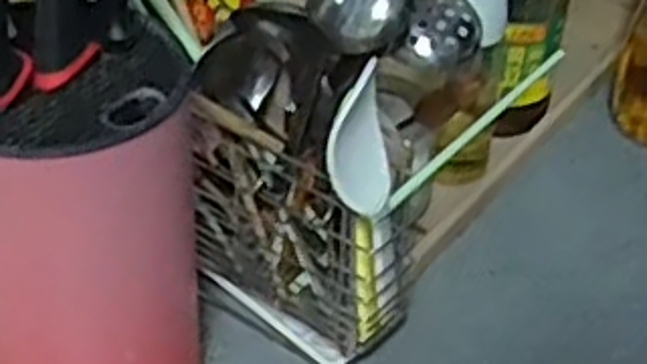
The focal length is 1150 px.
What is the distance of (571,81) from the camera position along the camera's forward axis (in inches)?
39.18

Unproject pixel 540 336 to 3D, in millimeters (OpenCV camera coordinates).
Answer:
(141, 101, 740)

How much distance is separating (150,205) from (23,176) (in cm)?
6.3

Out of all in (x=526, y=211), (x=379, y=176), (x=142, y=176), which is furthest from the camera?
(x=526, y=211)

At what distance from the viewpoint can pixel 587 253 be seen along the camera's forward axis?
0.801 meters

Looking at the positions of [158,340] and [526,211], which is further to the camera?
[526,211]

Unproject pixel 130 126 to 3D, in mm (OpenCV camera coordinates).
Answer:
(-87, -25, 527)

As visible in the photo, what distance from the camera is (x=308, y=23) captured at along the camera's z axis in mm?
612

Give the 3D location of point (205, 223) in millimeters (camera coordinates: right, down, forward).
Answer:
(-73, 26, 720)

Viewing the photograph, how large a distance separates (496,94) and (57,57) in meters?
0.391

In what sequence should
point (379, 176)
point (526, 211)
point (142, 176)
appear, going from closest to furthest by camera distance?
point (142, 176) → point (379, 176) → point (526, 211)

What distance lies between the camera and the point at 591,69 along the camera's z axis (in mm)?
985

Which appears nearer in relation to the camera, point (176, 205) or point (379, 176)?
point (176, 205)

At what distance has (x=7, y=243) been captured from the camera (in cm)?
57.9

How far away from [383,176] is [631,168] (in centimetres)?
30.0

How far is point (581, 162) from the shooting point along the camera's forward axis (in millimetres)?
870

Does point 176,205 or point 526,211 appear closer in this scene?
point 176,205

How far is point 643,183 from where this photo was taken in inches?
33.57

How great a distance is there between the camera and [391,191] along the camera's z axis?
65.1cm

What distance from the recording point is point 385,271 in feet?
2.205

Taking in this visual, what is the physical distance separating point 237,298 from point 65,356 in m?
0.153

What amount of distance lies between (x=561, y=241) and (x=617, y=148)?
121mm

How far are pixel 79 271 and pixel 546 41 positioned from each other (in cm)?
39.7
